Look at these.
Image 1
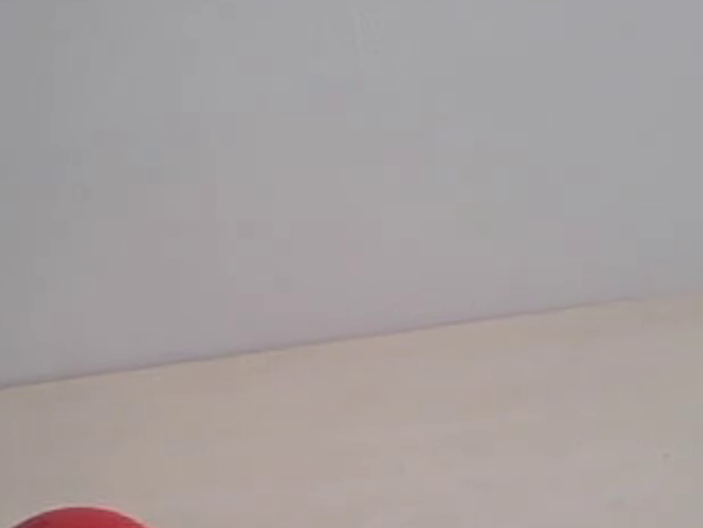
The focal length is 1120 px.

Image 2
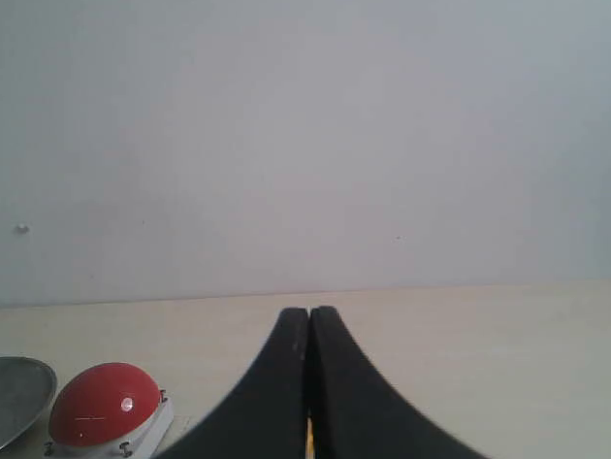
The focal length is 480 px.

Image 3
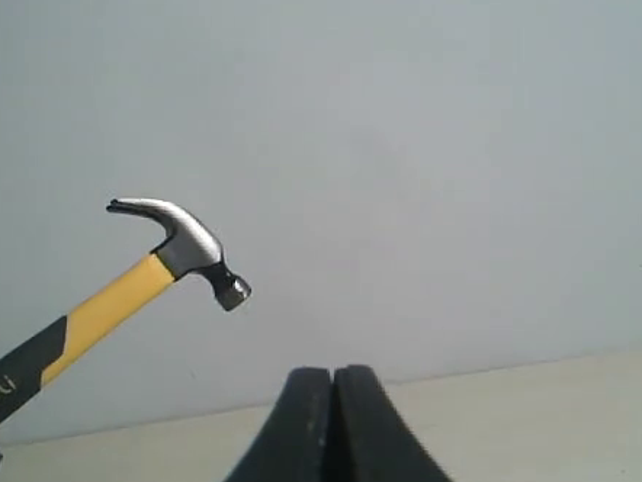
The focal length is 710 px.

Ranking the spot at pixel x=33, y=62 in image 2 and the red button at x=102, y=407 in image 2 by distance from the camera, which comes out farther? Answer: the spot at pixel x=33, y=62 in image 2
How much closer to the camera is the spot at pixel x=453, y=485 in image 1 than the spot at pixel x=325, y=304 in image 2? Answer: 16.1 cm
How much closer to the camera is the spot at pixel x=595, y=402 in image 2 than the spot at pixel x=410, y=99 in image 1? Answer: 18.7 cm
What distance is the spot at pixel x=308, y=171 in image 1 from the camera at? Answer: 67.8 cm
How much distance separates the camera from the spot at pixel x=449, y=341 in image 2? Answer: 58.5 cm
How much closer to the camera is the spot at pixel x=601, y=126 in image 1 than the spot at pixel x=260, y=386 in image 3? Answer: 13.5 cm
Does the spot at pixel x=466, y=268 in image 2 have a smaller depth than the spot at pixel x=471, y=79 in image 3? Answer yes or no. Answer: no
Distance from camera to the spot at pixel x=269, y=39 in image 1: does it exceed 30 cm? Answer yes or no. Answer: yes
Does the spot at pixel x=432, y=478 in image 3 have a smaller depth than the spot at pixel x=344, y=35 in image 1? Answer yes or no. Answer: yes
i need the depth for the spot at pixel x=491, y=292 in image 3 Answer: 69.1 cm
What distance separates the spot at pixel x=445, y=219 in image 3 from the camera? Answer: 66.9 cm
